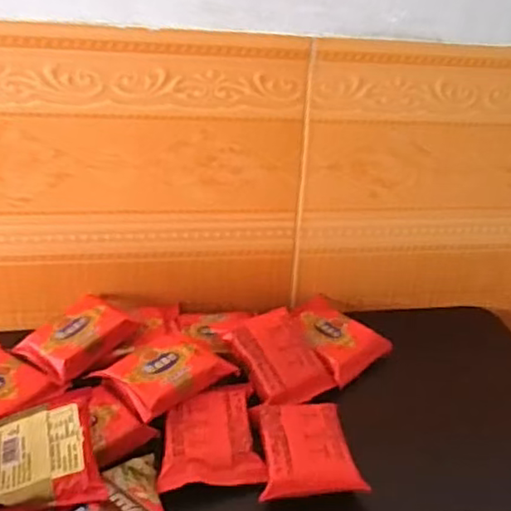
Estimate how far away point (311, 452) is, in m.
0.432
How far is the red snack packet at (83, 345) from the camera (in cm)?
50.0
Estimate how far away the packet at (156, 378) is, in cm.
47.0
